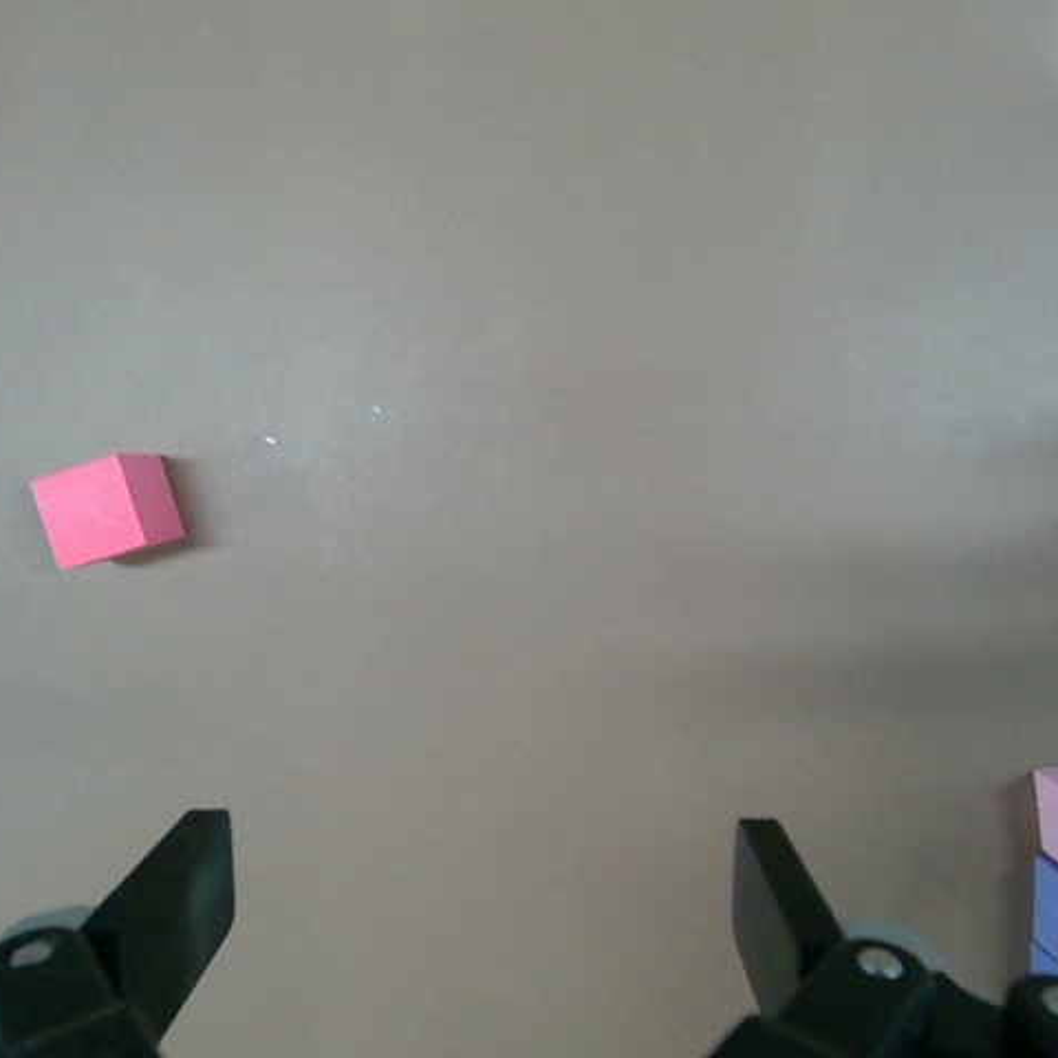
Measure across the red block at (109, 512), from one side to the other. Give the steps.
Real size ≈ 6.2 cm
Edges: (93, 462), (123, 556)
Apparent size = √((123 − 93)² + (556 − 462)²) = 99 px
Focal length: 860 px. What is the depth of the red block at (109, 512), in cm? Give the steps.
Distance from the camera = focal length × real size / apparent size = 860 × 6.2 / 99 = 53.9 cm
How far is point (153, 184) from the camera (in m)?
0.58
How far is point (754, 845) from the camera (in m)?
0.14
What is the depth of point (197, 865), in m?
0.14
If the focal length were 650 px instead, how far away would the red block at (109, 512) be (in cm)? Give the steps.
Distance from the camera = focal length × real size / apparent size = 650 × 6.2 / 99 = 40.7 cm
